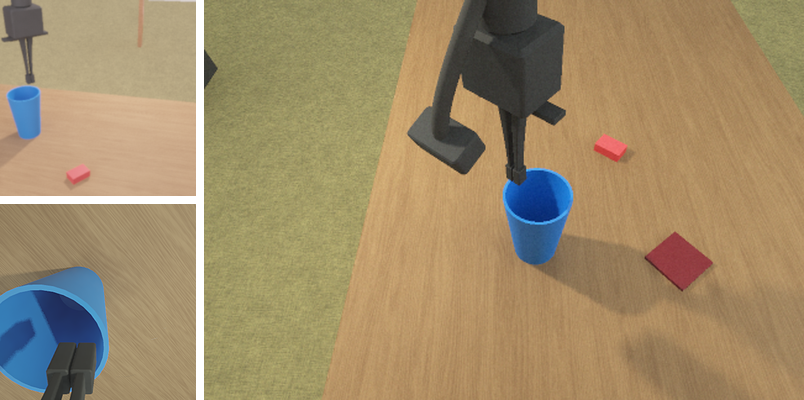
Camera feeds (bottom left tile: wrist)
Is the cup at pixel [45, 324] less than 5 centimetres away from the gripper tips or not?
no
